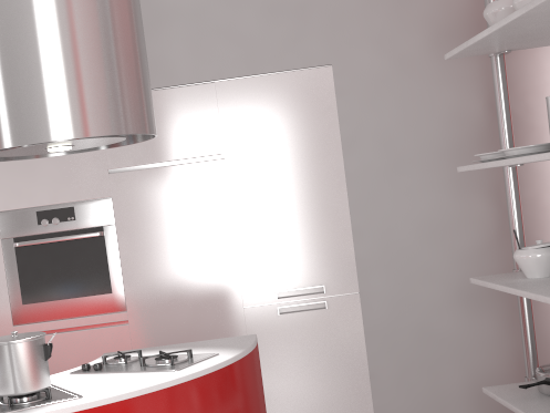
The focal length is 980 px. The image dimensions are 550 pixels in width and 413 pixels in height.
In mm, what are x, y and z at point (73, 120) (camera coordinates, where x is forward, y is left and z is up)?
(2871, 594, 256)

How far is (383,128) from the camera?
512 centimetres

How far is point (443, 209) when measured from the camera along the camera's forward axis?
5.15m

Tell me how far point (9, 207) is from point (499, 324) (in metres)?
2.59

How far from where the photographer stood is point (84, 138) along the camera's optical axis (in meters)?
2.99

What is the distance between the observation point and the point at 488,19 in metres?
4.34

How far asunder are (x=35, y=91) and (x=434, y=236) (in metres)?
2.78

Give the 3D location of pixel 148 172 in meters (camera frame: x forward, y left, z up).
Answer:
(5.02, 0.65, 0.18)

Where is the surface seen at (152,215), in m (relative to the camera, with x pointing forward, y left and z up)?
(5.02, 0.63, -0.04)

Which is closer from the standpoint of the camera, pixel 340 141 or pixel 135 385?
pixel 135 385

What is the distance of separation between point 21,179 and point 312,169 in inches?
58.9

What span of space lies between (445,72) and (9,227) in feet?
7.74

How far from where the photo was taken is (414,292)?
513cm

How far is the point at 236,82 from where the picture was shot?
506 centimetres

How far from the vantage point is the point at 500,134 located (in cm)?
471

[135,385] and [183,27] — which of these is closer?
[135,385]

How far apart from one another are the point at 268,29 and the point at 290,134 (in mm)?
542

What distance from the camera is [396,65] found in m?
5.12

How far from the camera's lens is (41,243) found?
4932 mm

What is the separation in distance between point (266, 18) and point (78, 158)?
119cm
